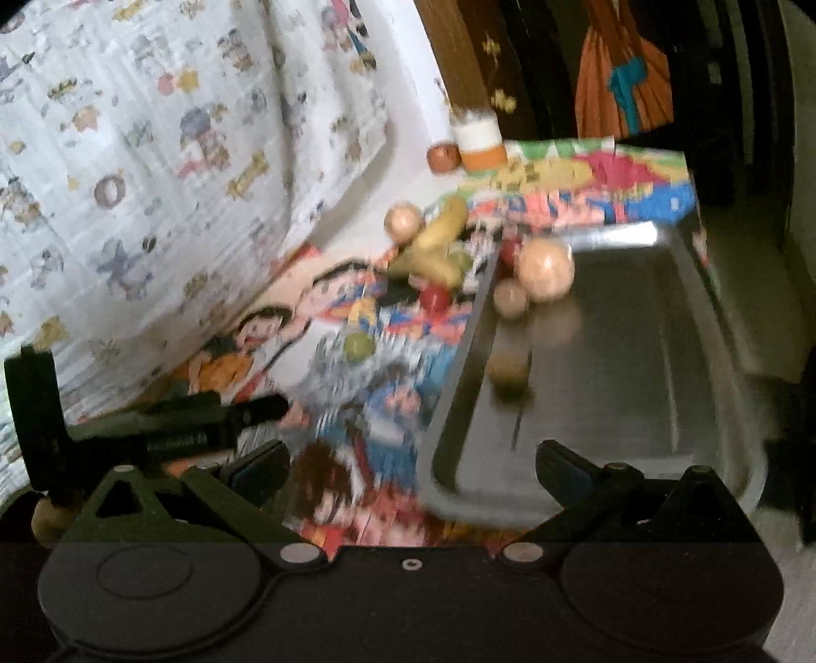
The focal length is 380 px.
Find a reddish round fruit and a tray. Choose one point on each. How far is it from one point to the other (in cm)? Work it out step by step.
Reddish round fruit: pixel (434, 298), depth ≈ 34.1 cm
Tray: pixel (636, 378), depth ≈ 22.4 cm
Gap across the image ≈ 14.6 cm
Depth gap = 34.1 − 22.4 = 11.7 cm
Straight-line distance = √(gap across the image² + depth gap²) = √(14.6² + 11.7²) = 18.7 cm
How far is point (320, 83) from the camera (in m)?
0.44
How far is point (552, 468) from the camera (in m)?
0.11
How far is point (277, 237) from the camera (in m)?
0.46
